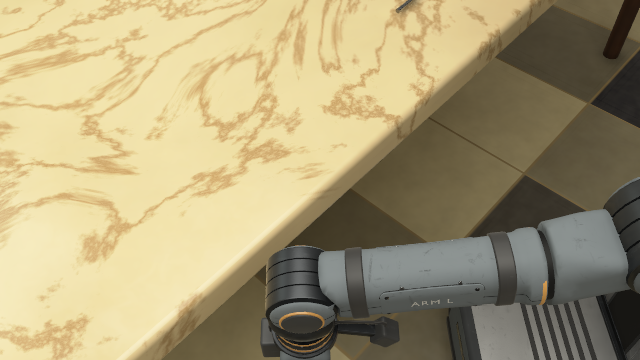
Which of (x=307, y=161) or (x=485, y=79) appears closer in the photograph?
(x=307, y=161)

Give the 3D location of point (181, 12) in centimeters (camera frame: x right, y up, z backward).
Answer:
(-24.1, 29.2, -104.8)

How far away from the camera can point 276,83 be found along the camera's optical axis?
92.5 centimetres

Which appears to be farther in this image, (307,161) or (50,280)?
(307,161)

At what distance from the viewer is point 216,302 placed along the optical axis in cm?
74.3

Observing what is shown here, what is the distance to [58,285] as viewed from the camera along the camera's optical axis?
2.385 feet

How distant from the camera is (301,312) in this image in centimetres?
52.6

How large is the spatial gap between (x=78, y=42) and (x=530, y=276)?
83.3 centimetres

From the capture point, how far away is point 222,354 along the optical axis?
1.477 m

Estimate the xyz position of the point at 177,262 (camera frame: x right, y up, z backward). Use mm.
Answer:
(-175, -101, -738)

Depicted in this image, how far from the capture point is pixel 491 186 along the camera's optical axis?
1.746 m

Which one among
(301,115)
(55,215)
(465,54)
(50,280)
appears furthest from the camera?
(465,54)

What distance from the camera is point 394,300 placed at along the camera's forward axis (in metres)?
0.529

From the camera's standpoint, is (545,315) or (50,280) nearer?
(50,280)

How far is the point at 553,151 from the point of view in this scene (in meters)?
1.814

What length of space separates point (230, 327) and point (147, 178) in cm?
79.2

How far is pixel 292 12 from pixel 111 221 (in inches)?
18.84

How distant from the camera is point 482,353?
1191 mm

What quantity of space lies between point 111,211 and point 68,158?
0.411 feet

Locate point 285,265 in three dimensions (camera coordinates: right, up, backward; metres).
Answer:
(-0.031, -0.077, -0.543)

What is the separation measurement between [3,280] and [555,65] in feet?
6.033

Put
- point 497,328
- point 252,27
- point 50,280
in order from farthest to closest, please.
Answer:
point 497,328
point 252,27
point 50,280

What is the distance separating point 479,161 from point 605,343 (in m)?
0.728
